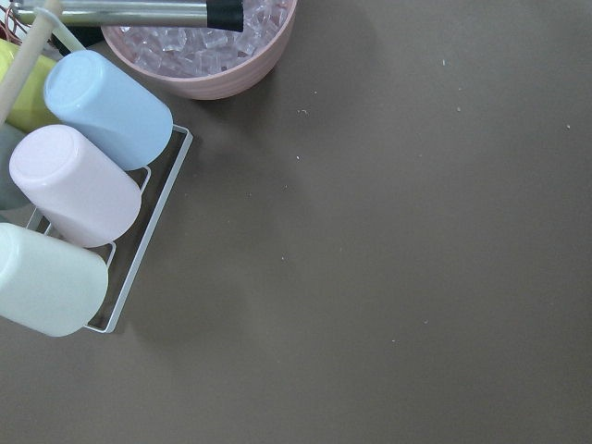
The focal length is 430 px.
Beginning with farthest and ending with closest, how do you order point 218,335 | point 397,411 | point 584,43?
point 584,43 → point 218,335 → point 397,411

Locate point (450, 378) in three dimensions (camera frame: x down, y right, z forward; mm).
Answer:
(143, 142, 398)

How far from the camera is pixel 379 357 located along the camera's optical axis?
40.7 centimetres

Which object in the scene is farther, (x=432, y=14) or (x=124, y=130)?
(x=432, y=14)

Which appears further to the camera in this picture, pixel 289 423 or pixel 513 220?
pixel 513 220

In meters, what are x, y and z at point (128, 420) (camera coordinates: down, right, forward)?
(0.187, -0.161, 0.410)

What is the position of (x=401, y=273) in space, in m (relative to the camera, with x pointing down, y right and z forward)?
(0.048, 0.104, 0.426)

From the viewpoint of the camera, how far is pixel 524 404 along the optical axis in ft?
1.273

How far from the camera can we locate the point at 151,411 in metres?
0.411

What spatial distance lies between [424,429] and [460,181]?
9.55 inches

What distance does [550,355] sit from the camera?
396 mm

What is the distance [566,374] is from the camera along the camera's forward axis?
392mm

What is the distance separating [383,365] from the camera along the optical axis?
15.96 inches

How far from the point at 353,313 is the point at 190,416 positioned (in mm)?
184

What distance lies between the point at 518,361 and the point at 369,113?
288mm

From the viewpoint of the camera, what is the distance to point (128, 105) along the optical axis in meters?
0.348

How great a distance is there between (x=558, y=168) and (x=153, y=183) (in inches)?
16.73

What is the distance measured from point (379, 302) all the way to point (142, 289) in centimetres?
24.0

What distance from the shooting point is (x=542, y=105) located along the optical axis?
45.9 cm

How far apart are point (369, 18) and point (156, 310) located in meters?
0.403

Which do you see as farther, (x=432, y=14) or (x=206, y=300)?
(x=432, y=14)

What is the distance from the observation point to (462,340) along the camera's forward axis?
1.331 feet

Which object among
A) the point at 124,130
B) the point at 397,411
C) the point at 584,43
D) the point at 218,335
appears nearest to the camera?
the point at 124,130
